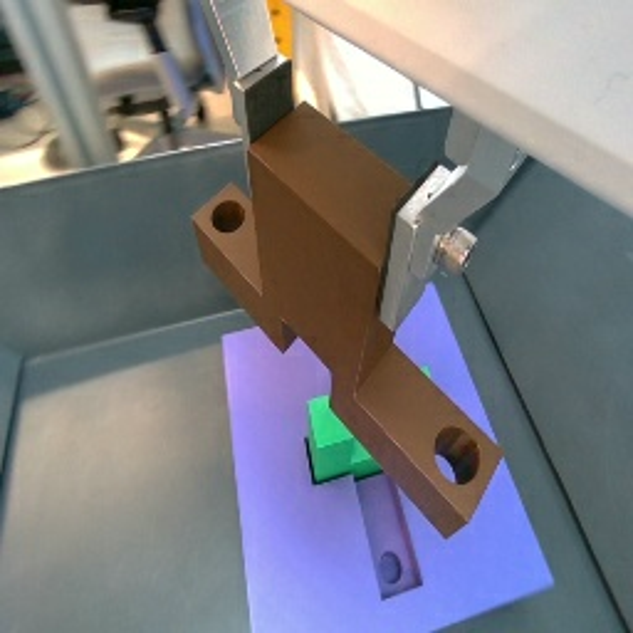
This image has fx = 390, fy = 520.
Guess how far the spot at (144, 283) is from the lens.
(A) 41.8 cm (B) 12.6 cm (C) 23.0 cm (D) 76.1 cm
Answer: (A) 41.8 cm
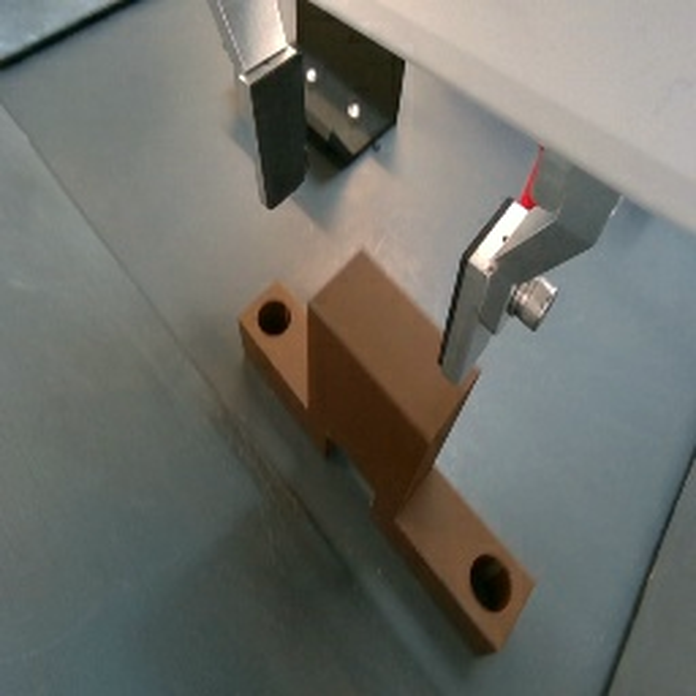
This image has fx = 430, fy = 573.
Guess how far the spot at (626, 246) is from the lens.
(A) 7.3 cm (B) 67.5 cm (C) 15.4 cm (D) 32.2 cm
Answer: (D) 32.2 cm
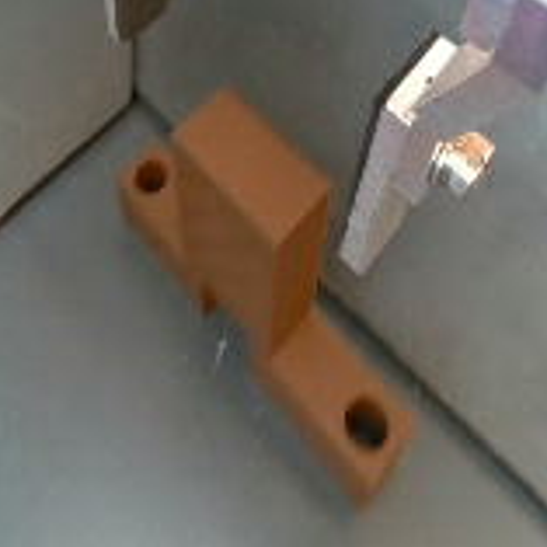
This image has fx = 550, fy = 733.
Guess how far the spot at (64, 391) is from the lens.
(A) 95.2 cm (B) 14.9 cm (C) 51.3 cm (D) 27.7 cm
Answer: (D) 27.7 cm
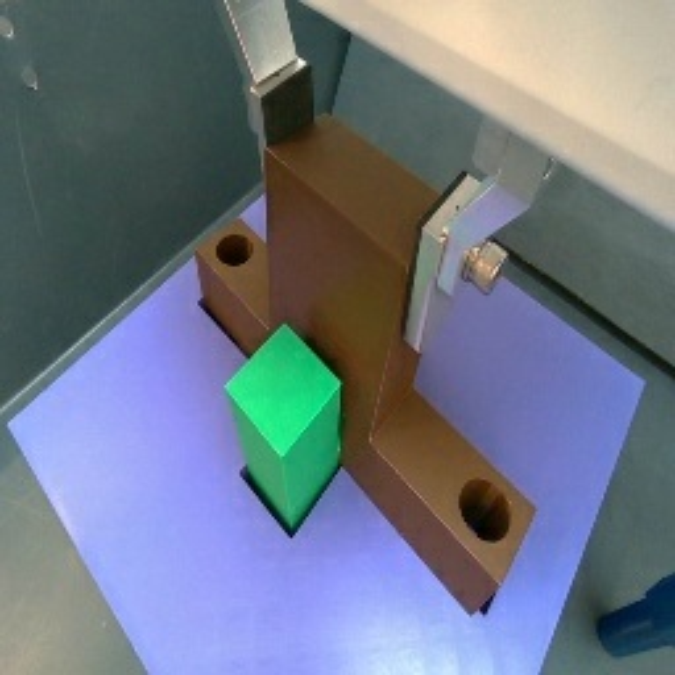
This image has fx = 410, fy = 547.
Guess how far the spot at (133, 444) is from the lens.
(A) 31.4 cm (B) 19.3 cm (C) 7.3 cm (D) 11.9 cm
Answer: (B) 19.3 cm
